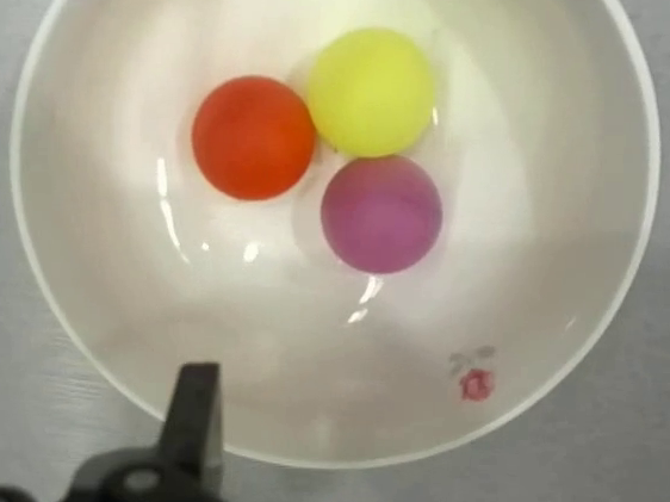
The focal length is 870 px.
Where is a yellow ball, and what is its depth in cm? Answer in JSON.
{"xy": [373, 92], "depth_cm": 25.5}
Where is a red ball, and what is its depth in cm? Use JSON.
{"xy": [254, 137], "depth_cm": 26.3}
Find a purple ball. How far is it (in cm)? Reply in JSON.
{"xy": [380, 216], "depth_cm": 26.6}
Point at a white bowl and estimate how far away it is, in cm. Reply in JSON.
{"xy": [529, 147], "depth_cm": 27.6}
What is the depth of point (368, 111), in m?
0.26
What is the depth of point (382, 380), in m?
0.28
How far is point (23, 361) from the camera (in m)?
0.35
